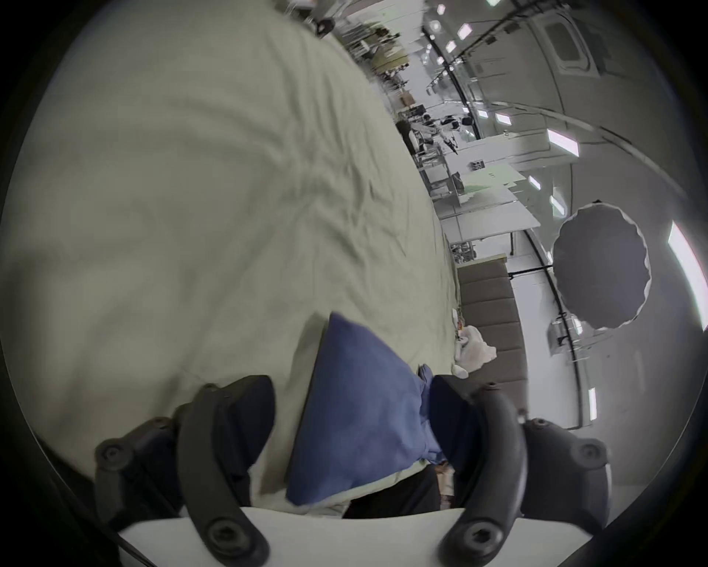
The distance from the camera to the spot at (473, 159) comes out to 172.7 inches.
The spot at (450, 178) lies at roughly 134.8 inches from the camera.
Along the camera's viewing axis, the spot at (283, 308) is 5.3 inches out.
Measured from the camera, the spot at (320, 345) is 6.1 inches away.
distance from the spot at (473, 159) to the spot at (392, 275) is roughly 242.0 inches
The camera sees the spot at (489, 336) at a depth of 36.6 inches.
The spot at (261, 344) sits 4.5 inches from the camera.
